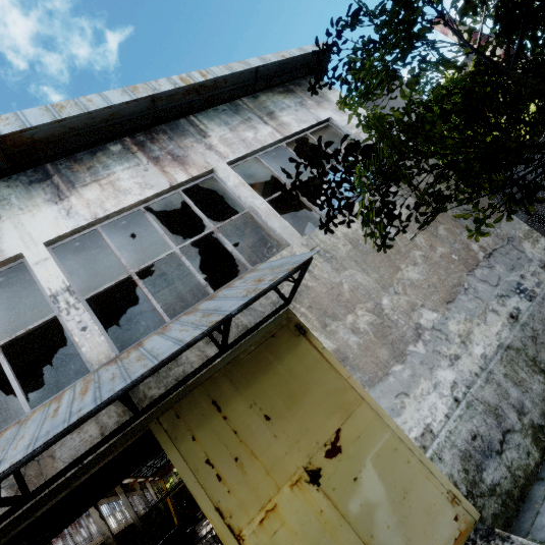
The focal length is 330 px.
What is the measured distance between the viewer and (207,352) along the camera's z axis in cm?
519

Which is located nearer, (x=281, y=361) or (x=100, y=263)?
(x=281, y=361)

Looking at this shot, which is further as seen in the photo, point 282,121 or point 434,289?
point 282,121

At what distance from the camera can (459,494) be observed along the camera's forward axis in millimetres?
4773

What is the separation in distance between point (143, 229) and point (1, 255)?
5.12 m

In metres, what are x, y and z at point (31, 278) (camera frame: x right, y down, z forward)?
(-6.65, 0.17, 8.72)

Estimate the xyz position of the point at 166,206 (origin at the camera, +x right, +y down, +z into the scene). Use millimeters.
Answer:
(-3418, -2128, 10328)

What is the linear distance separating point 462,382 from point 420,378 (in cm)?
78

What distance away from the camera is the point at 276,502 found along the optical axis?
430 cm

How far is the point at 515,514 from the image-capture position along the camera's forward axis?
189 inches

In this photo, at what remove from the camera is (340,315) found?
19.6 ft

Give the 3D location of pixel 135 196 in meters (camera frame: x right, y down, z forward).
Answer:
(-2.82, -1.57, 6.59)

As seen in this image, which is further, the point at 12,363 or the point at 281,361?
the point at 12,363

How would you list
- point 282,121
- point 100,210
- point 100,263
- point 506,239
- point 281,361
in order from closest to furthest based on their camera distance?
1. point 281,361
2. point 100,210
3. point 506,239
4. point 282,121
5. point 100,263

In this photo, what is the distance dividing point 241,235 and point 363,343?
1048 centimetres

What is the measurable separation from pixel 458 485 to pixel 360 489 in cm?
153

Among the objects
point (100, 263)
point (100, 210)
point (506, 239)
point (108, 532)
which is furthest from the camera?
point (108, 532)

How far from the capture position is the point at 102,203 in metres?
6.35

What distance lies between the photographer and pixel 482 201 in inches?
334

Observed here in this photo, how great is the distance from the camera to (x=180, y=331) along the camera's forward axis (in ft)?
13.8

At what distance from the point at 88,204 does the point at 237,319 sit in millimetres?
3777

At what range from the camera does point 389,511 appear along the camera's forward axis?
4.49 meters

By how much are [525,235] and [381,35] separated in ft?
18.7
